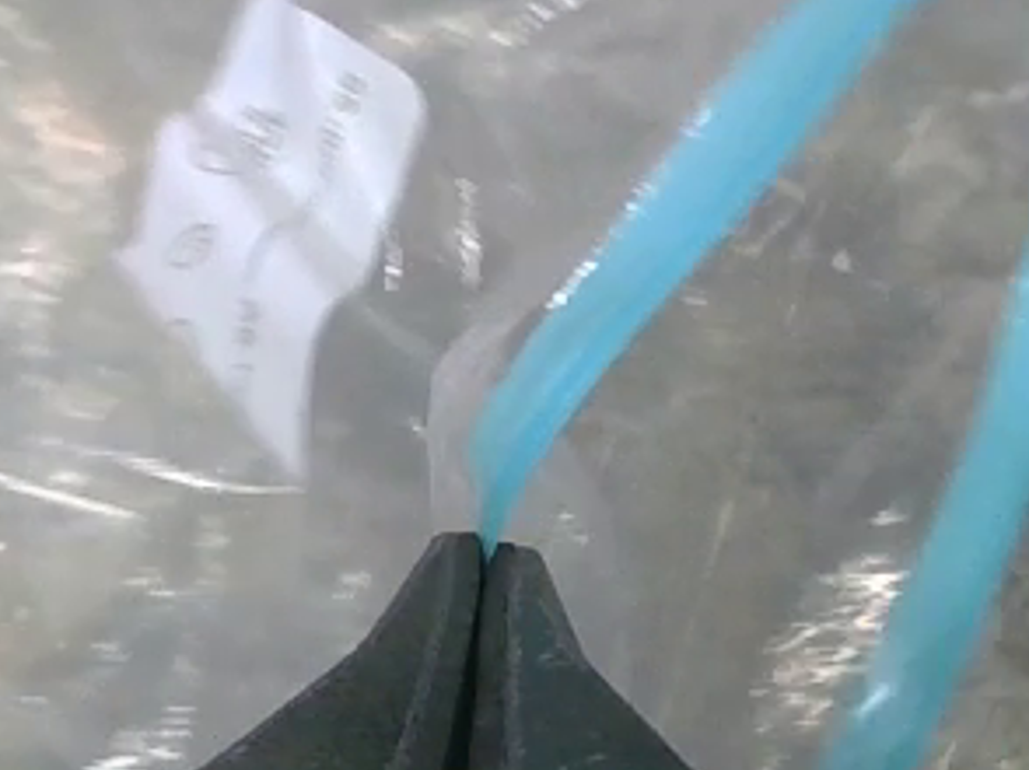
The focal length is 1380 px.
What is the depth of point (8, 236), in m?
0.301
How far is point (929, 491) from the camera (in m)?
0.344
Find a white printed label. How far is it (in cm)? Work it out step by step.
Pixel: (278, 183)
Edges: (207, 370), (327, 26)
Apparent size = √((327 - 207)² + (370 - 26)²) = 364 px
Actual size ≈ 8.3 cm
Distance from the camera = focal length · actual size / apparent size = 1380 · 8.3 / 364 = 31.5 cm
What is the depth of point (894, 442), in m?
0.342
